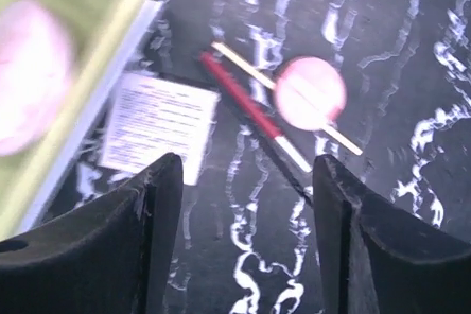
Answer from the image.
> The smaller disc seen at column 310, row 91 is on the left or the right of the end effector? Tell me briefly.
Confirmed: right.
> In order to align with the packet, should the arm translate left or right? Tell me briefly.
left
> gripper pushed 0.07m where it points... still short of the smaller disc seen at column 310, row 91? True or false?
True
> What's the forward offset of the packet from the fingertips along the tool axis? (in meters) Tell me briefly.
0.151m in the pointing direction.
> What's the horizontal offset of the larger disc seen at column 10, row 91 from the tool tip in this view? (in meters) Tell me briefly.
It's 0.125m left.
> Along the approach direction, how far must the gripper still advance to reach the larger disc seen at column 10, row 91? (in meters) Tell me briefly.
0.077m or so.
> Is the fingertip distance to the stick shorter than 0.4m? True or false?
True
